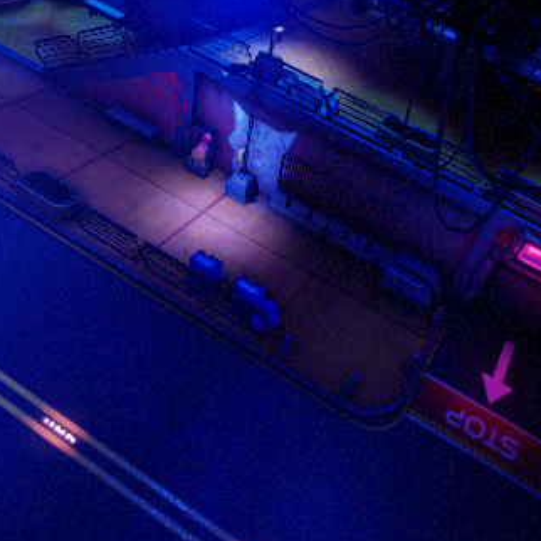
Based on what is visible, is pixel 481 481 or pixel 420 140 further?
pixel 420 140

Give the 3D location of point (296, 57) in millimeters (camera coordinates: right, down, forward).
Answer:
(1178, -8890, 21853)

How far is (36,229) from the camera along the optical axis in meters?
19.8

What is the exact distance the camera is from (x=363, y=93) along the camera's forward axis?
20.8 metres

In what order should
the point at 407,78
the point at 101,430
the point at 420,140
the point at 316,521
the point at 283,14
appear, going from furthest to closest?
the point at 283,14, the point at 407,78, the point at 420,140, the point at 101,430, the point at 316,521

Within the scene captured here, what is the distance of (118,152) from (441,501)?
17630mm

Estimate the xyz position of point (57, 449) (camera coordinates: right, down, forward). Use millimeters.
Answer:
(-5273, 4495, 14934)

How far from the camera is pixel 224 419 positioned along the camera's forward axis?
15957 mm

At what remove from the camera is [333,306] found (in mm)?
18931

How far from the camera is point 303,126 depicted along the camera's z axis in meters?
19.2

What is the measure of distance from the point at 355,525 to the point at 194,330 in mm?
7472

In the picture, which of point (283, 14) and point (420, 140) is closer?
point (420, 140)

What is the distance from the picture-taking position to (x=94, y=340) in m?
17.1

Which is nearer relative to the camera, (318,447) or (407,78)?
(318,447)

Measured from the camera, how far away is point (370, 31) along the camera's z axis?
82.1 ft

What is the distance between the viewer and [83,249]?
19.4 metres

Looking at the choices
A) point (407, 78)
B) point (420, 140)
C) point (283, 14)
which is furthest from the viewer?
point (283, 14)

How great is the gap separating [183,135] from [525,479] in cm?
1772

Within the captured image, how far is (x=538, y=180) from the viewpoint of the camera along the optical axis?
60.8 feet

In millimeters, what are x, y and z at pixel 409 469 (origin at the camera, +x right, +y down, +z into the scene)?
(4094, 5707, 15561)

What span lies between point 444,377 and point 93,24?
25.6 metres

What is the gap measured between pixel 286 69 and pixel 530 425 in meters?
14.4

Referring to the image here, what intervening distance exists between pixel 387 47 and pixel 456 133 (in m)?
6.86
